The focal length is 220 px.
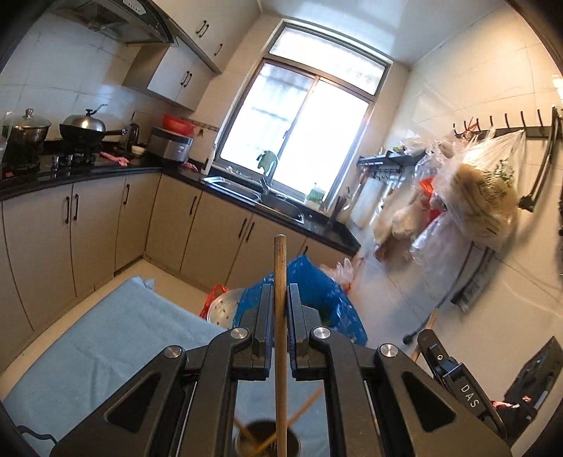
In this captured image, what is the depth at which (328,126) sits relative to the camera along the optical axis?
5.624 feet

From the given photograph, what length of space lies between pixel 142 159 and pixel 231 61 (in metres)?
1.223

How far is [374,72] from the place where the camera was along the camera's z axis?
1.526 meters

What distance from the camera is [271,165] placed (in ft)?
5.252

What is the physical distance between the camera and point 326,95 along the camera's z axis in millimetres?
1636

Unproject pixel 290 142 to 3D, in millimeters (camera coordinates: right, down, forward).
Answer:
(87, -806, 1780)

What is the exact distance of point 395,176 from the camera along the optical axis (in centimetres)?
113.2

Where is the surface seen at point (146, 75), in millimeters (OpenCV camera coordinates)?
(-863, -1027, 907)

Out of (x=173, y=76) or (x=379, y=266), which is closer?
(x=379, y=266)

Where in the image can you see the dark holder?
[267,441]

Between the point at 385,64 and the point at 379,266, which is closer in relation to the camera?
the point at 379,266

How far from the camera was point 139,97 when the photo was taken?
1171 mm

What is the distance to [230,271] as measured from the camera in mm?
1436

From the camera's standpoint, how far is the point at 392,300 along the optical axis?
0.762 meters

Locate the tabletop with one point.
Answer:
(106, 337)

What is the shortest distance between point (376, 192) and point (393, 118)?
84.1 centimetres

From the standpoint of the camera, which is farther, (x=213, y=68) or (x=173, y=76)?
(x=213, y=68)

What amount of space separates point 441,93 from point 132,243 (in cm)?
223.8

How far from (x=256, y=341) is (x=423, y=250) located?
24.47 inches

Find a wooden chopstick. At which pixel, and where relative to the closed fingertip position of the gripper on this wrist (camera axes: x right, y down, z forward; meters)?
(280, 267), offset (0.000, -0.017, -0.012)
